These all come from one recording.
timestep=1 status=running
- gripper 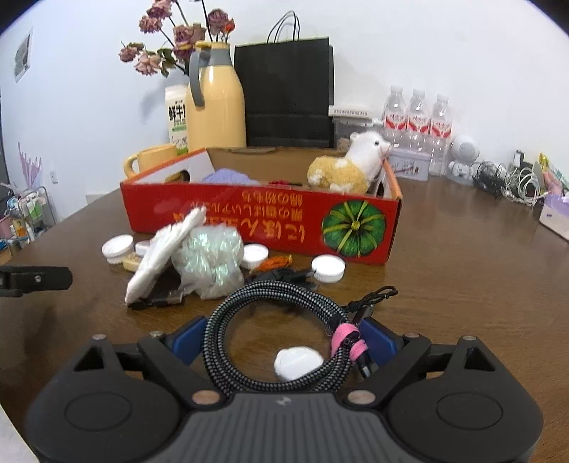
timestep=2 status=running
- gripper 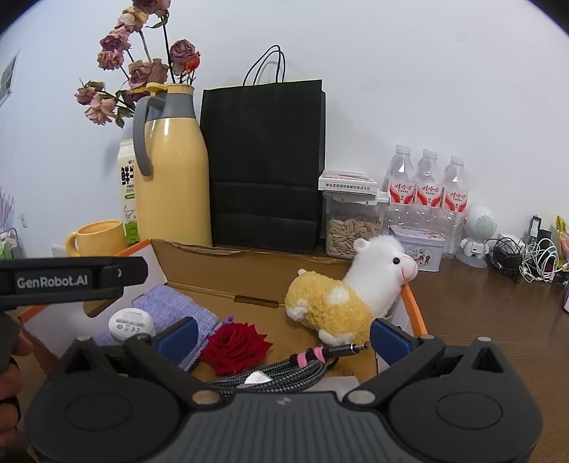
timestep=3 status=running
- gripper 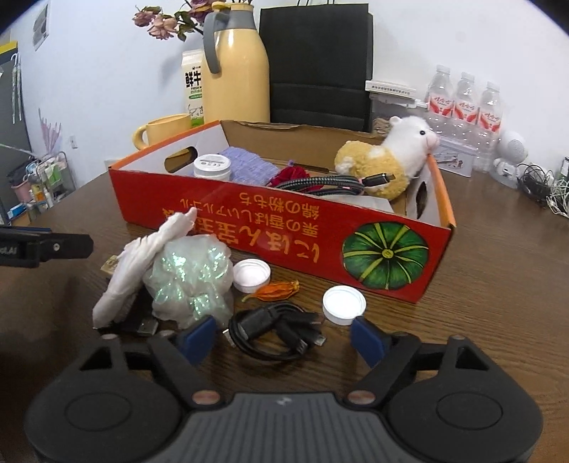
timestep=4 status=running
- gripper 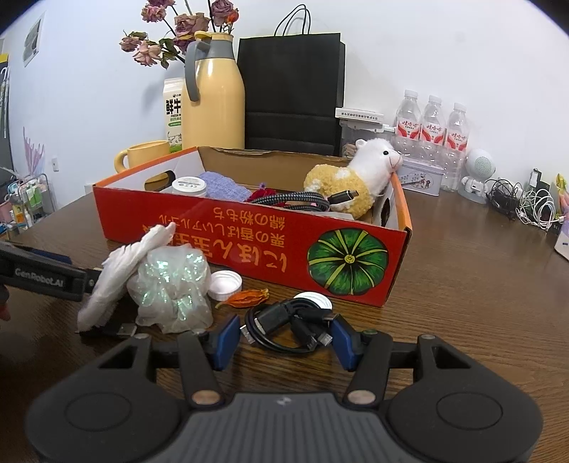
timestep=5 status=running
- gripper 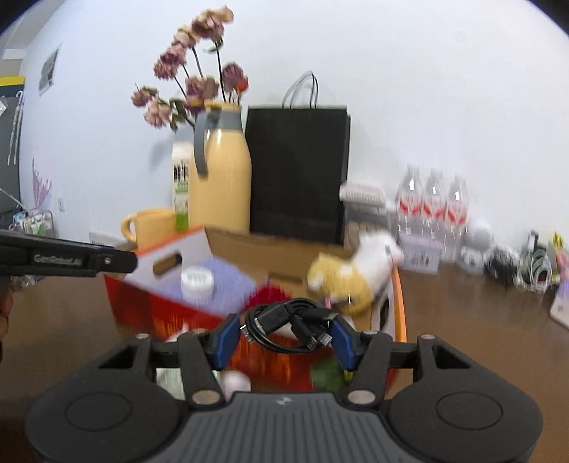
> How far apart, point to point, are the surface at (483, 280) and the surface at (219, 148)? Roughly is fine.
66cm
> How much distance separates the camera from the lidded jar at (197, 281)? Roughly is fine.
30cm
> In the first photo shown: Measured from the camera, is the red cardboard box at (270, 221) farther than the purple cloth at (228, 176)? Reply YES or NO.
NO
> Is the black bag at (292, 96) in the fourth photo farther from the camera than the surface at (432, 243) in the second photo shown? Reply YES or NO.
YES
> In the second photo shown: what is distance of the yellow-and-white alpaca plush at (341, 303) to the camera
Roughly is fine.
23cm
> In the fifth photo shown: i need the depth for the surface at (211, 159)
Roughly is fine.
48cm
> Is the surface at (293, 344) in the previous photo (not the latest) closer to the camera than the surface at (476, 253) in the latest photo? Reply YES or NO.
YES
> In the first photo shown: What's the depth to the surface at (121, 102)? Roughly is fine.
78cm
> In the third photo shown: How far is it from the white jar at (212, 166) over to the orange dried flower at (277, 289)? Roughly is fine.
16cm
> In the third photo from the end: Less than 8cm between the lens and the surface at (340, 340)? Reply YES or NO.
NO
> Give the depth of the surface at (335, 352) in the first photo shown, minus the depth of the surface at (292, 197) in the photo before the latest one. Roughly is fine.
-10cm
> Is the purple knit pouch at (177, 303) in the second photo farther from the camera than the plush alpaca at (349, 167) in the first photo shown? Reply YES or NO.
NO
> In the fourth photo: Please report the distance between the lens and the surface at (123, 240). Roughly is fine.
27cm
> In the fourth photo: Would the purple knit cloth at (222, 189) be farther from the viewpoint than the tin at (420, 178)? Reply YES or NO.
NO
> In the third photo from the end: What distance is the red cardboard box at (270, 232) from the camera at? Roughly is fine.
20cm
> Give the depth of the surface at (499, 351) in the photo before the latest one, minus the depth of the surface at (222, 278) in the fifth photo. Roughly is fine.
-20cm
